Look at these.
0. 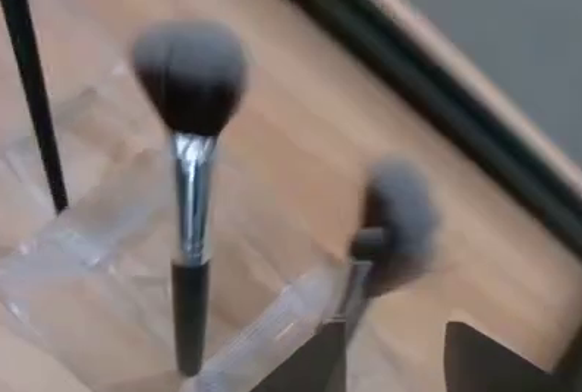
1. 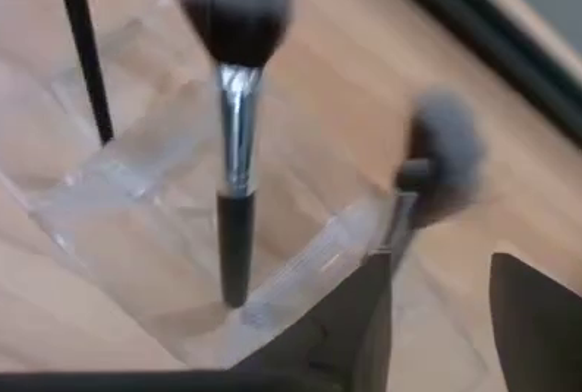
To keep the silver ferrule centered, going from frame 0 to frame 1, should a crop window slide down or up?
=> up
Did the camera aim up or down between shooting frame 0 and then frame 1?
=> down
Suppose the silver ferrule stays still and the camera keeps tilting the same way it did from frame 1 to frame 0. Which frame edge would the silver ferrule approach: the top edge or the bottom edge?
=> the bottom edge
